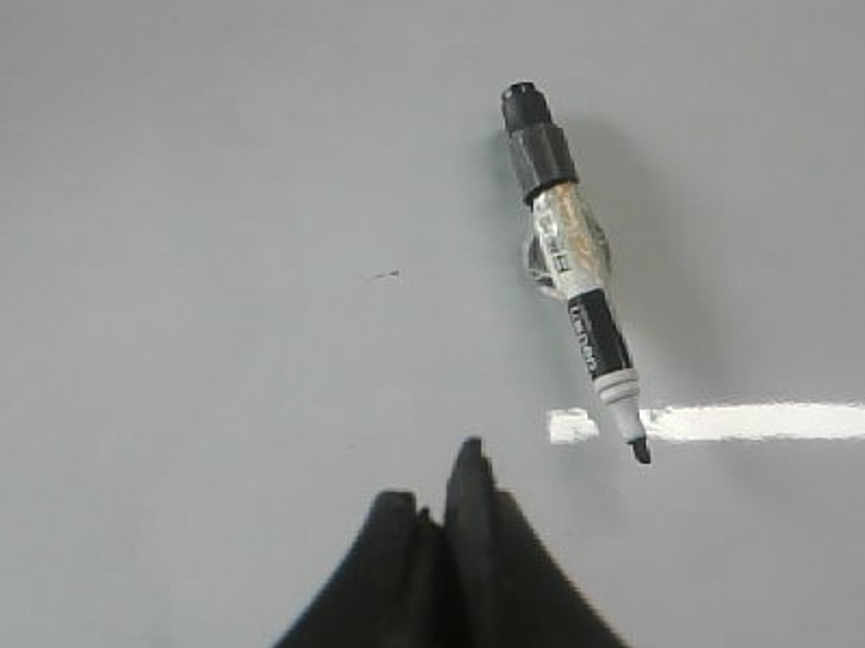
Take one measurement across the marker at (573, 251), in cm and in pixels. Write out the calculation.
Real size ≈ 13.7 cm
Opposite edges: (513, 84), (650, 461)
Size in the image = √((650 − 513)² + (461 − 84)²) = 401 px
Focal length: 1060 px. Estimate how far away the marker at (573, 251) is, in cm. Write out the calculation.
Depth = focal length × real size / size in the image = 1060 × 13.7 / 401 = 36.2 cm
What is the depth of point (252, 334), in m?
0.38
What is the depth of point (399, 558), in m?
0.10
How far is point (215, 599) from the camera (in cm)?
36.3
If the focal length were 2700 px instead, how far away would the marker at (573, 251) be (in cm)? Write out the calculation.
Depth = focal length × real size / size in the image = 2700 × 13.7 / 401 = 92.2 cm
